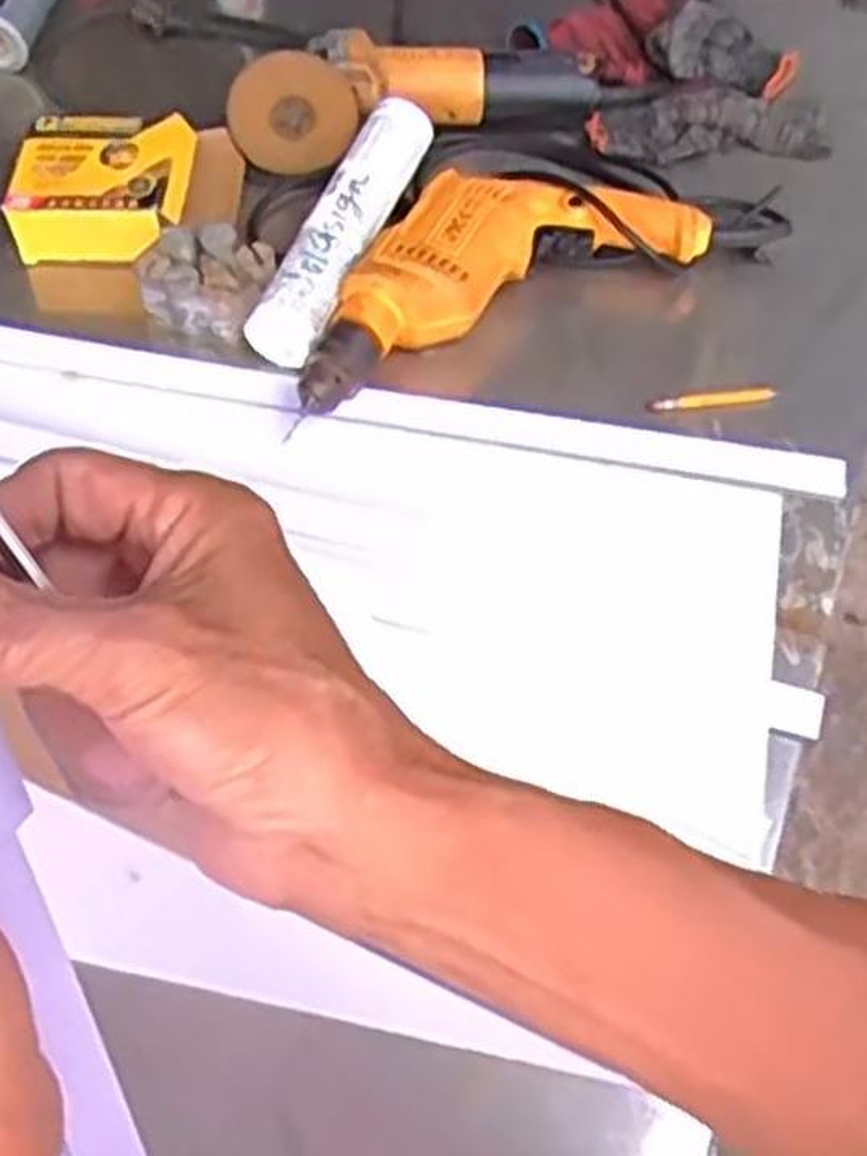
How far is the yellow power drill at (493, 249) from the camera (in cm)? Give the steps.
Endpoints: (296, 387), (712, 217)
Actual span ~ 31.2 cm
Apparent span = sqrt((712 - 296)**2 + (387 - 217)**2) = 449 px
Focal length ~ 1210 px
Depth = focal length * actual span / apparent span = 1210 * 31.2 / 449 = 84.1 cm
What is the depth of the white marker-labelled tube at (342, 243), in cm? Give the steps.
Endpoints: (415, 105), (265, 360)
Actual span ~ 20.9 cm
Apparent span = sqrt((415 - 265)**2 + (360 - 105)**2) = 296 px
Depth = focal length * actual span / apparent span = 1210 * 20.9 / 296 = 85.4 cm
